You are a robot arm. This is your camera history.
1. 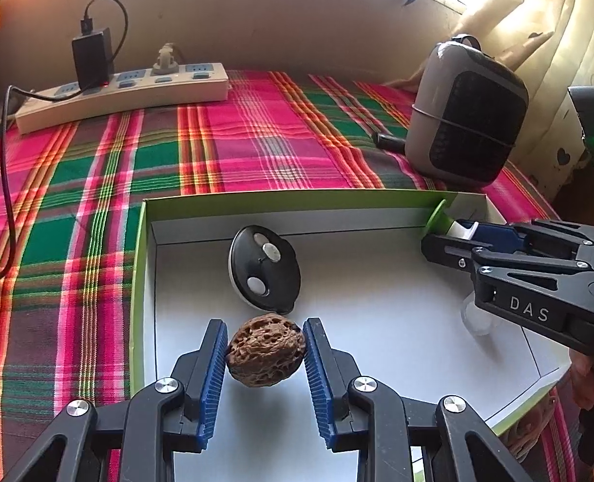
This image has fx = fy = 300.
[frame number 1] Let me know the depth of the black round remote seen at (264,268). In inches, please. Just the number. 5.5
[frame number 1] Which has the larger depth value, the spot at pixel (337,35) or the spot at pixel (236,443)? spot at pixel (337,35)
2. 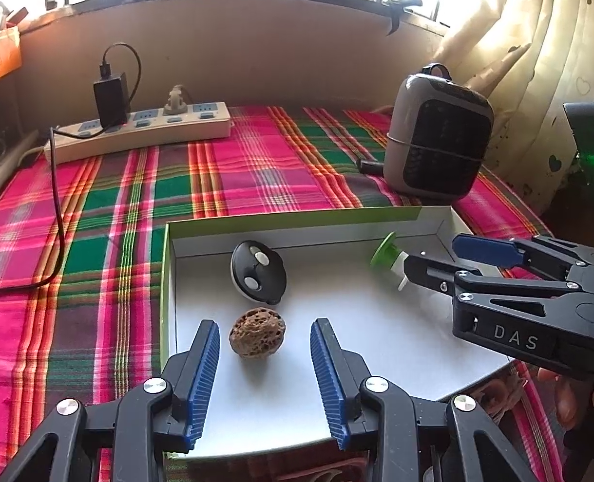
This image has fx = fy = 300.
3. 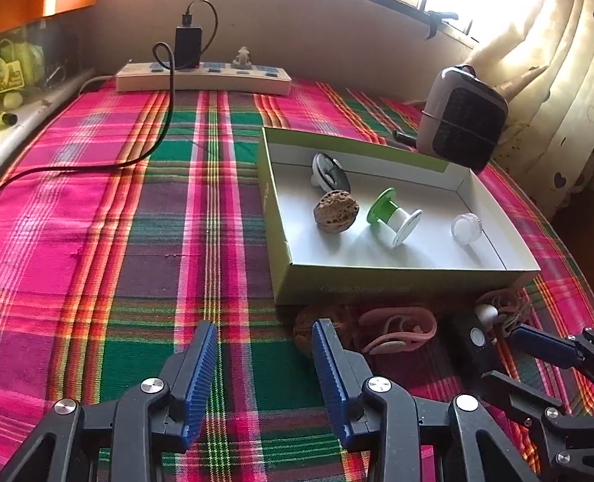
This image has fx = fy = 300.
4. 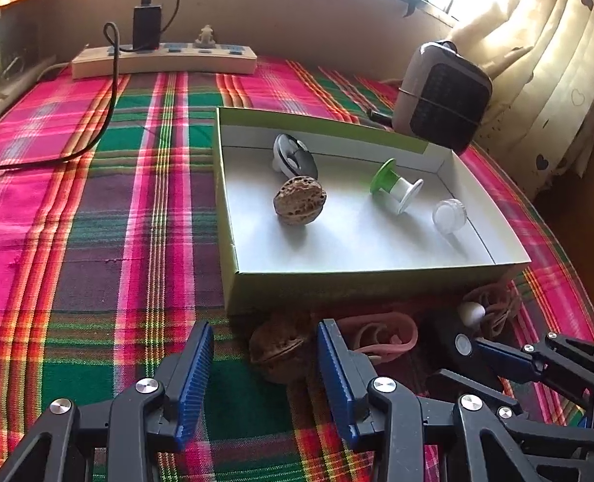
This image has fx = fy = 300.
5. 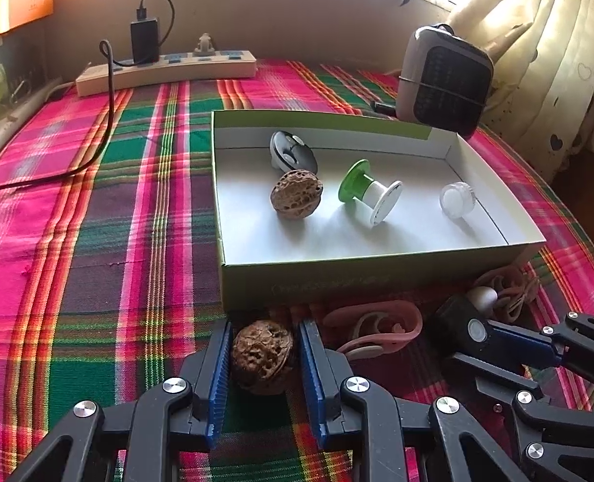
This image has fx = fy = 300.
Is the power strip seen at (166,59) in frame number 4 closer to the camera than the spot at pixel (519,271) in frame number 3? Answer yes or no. no
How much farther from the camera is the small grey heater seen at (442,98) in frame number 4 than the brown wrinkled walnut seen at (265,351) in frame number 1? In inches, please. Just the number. 7.6
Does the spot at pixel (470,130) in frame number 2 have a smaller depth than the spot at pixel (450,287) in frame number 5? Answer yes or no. no
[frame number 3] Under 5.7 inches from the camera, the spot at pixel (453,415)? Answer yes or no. yes
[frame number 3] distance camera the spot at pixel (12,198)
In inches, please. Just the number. 6.3
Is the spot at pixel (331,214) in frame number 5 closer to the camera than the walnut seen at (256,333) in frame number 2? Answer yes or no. no
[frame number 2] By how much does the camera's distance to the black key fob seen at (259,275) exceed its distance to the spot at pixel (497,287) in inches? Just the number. 2.6
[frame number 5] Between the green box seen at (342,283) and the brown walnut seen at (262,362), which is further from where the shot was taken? green box
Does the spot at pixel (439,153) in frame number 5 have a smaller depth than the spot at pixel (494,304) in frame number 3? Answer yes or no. no
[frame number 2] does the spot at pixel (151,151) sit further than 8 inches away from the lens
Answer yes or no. yes
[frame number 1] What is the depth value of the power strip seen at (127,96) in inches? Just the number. 9.8
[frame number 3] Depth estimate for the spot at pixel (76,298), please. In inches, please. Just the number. 5.2
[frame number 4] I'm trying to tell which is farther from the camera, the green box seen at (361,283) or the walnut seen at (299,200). walnut
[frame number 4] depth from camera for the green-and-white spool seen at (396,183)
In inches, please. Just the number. 8.4
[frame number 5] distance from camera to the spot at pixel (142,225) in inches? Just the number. 6.5
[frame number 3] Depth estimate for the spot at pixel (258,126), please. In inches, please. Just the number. 12.2
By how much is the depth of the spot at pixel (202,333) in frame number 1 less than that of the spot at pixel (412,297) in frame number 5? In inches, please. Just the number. 1.3
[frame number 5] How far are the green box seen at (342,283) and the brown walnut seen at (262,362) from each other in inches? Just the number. 2.2
